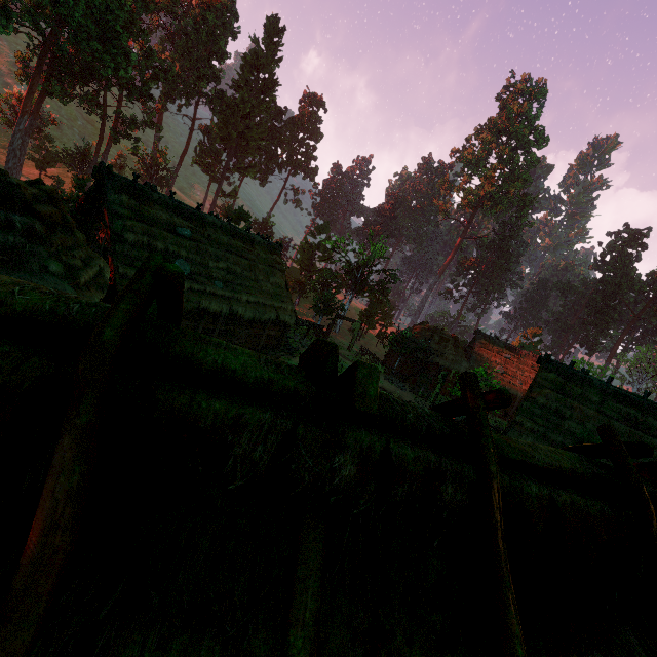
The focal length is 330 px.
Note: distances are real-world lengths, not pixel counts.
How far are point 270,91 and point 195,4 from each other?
1277 cm

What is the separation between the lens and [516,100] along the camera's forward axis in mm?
61844

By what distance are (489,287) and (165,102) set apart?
64.6 meters

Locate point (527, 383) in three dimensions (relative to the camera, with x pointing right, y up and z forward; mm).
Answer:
(21844, -6040, 36125)

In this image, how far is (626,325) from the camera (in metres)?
64.1

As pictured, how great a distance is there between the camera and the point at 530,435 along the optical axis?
57.8ft

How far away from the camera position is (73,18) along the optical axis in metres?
27.1

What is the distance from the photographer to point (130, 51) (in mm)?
34188

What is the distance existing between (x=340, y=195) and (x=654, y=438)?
66.5 metres

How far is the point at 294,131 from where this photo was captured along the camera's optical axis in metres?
60.1

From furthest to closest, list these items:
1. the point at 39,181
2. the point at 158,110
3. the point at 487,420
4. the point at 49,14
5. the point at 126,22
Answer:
the point at 158,110
the point at 126,22
the point at 49,14
the point at 39,181
the point at 487,420

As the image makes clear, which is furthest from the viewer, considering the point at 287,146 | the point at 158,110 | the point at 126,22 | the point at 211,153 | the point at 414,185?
the point at 414,185

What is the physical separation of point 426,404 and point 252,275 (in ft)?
62.4

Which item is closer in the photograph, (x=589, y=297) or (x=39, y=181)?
(x=39, y=181)

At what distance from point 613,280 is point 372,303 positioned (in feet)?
166

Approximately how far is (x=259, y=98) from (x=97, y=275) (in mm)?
50698

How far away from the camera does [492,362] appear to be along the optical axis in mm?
37344

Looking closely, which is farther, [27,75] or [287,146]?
[287,146]

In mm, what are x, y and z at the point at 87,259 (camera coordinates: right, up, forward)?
(-8948, 2576, 12211)

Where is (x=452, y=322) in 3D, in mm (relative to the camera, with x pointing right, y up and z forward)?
(26830, 1225, 71250)

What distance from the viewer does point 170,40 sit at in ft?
166

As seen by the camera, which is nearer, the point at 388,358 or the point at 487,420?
the point at 487,420

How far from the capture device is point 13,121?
39.1 metres
